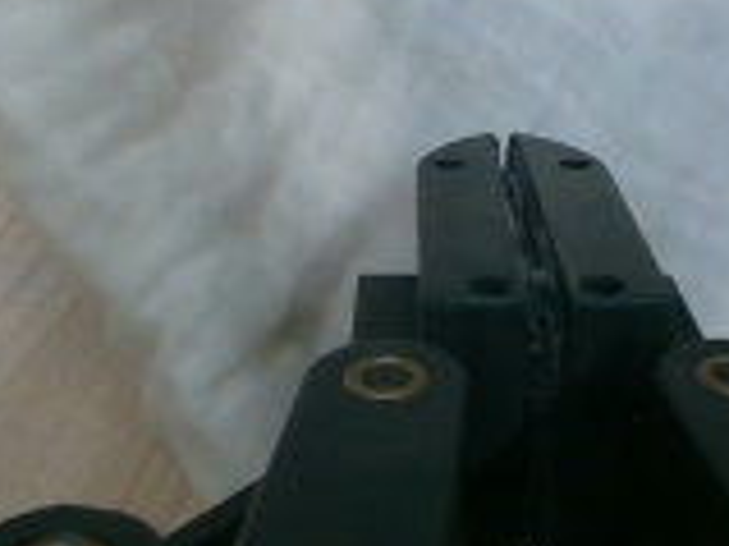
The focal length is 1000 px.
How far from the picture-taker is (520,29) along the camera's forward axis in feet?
0.386

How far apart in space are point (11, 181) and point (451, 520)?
68 millimetres

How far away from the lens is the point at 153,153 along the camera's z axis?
96 mm

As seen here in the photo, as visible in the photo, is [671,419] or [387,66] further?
[387,66]

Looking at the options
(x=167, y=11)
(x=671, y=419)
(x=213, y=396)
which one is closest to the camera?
(x=671, y=419)

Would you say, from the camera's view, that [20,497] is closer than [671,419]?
No

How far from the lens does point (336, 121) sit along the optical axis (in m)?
0.113

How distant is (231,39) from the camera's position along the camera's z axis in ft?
0.371

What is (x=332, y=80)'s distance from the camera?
114mm

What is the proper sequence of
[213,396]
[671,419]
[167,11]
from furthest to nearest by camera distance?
[167,11] > [213,396] > [671,419]

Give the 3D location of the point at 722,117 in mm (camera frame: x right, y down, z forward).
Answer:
(44, -19, 118)

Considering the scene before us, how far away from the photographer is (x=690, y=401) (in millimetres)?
69

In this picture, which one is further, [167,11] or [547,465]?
[167,11]

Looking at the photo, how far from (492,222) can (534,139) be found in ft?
0.096

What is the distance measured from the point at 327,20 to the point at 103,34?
0.083 ft

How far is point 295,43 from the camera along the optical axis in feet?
0.375

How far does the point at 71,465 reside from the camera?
0.103 meters

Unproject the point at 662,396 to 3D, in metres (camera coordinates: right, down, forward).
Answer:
(0.022, 0.009, 0.071)

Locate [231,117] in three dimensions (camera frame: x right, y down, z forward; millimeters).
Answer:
(-14, -17, 110)

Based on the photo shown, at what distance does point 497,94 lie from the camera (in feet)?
0.379

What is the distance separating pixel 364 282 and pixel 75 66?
3.9 centimetres

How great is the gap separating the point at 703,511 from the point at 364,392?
0.082ft

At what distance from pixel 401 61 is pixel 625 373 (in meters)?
0.052
